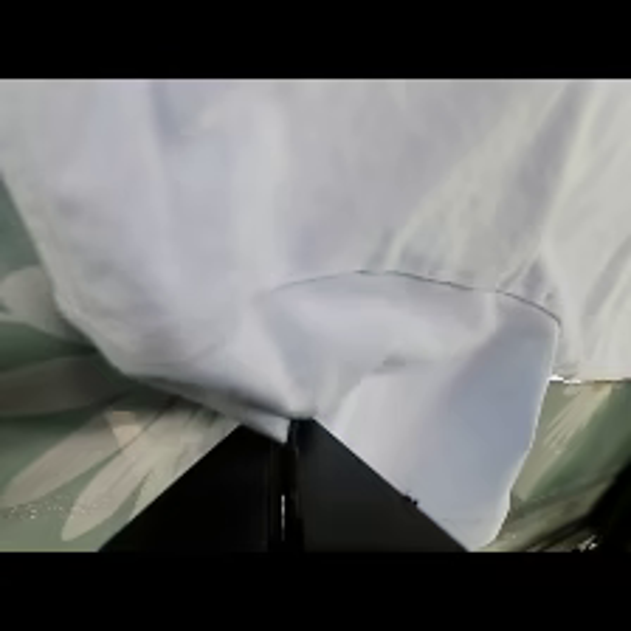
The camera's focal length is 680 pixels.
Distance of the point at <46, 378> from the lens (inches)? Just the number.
4.9

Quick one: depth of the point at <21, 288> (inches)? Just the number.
4.4

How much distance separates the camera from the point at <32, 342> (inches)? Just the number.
4.7

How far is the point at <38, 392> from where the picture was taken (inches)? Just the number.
4.9

